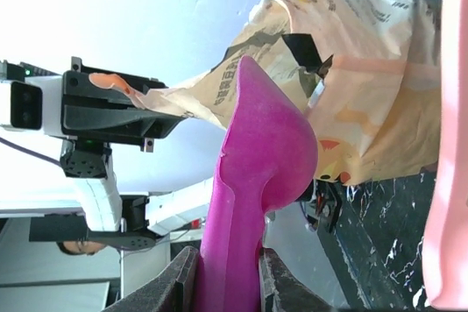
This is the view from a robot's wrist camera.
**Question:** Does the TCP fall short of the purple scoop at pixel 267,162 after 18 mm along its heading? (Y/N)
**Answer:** Y

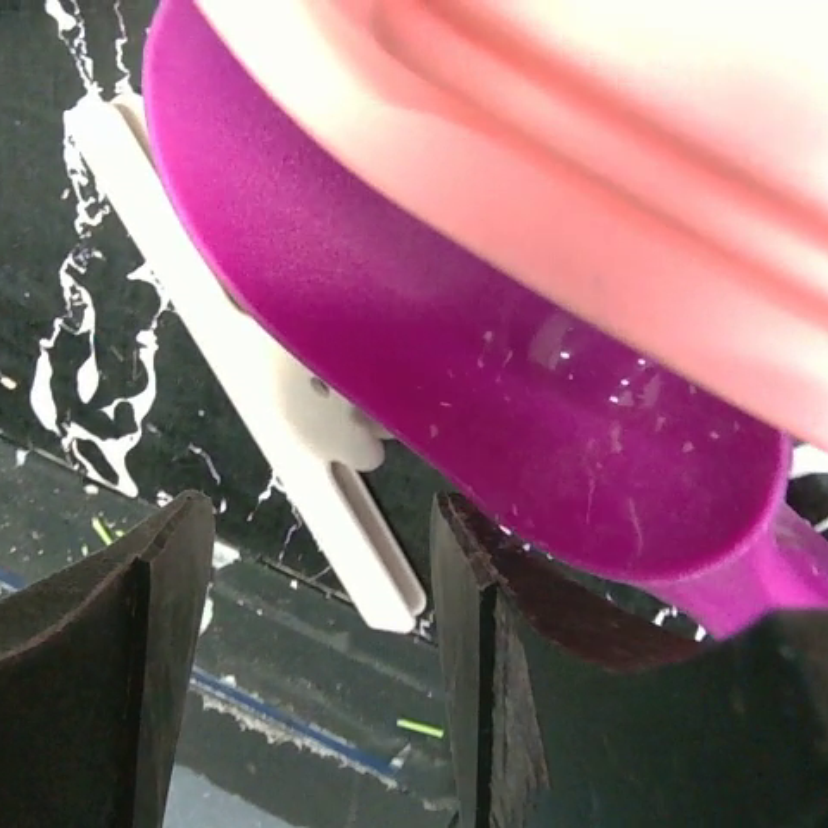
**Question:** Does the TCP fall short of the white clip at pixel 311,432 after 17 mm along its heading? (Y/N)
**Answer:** Y

